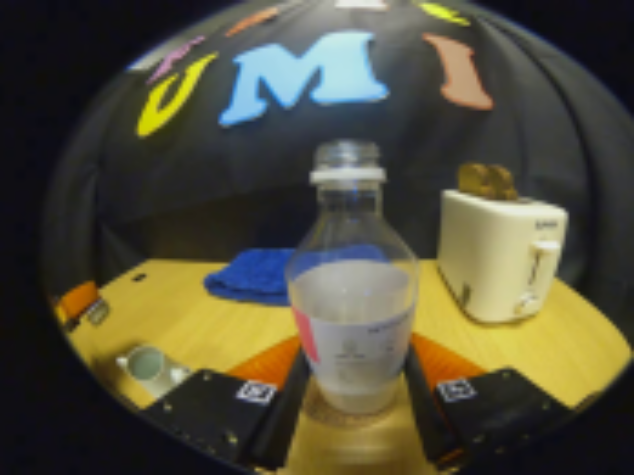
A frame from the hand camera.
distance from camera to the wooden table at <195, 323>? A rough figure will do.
0.24 meters.
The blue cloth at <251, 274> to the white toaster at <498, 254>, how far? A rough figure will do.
0.33 meters.
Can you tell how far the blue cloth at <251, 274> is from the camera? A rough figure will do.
0.32 meters.
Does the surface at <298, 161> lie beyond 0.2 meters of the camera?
Yes.
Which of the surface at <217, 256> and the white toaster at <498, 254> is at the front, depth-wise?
The white toaster at <498, 254>.
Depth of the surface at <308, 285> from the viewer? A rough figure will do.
0.08 meters.
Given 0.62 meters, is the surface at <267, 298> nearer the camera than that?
Yes.
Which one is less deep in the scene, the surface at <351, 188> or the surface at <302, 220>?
The surface at <351, 188>.
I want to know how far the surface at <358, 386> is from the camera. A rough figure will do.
0.09 meters.
